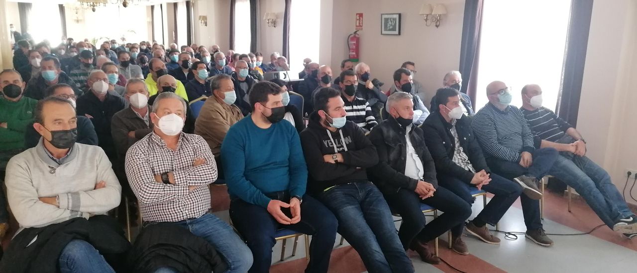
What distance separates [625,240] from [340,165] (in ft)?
8.19

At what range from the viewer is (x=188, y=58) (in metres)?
7.14

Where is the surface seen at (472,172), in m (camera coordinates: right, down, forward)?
(1.19, 0.27, 3.47)

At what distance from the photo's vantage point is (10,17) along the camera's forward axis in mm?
19469

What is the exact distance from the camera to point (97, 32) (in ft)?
80.8

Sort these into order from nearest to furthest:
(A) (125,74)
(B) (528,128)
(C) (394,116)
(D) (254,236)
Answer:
(D) (254,236) < (C) (394,116) < (B) (528,128) < (A) (125,74)

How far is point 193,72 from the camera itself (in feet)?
18.6

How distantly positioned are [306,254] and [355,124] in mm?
918

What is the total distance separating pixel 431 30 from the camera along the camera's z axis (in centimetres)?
656

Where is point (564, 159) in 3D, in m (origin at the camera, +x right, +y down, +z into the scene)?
(2.09, 0.19, 3.84)

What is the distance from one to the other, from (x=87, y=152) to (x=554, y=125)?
150 inches

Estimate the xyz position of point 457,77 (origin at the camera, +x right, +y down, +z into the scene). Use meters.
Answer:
(1.59, -0.68, 5.17)

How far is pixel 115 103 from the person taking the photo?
3.97 m

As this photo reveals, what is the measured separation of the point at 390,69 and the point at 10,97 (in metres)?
5.37

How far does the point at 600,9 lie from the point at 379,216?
324 centimetres

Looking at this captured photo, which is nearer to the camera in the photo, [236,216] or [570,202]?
[236,216]

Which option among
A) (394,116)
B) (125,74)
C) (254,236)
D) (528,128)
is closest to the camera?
(254,236)

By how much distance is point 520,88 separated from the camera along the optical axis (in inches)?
216

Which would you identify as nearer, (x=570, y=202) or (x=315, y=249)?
(x=315, y=249)

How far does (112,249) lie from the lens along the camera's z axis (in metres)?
2.09

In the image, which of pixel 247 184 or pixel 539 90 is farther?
pixel 539 90

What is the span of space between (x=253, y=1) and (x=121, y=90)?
8484 millimetres

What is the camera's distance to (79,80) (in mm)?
6887
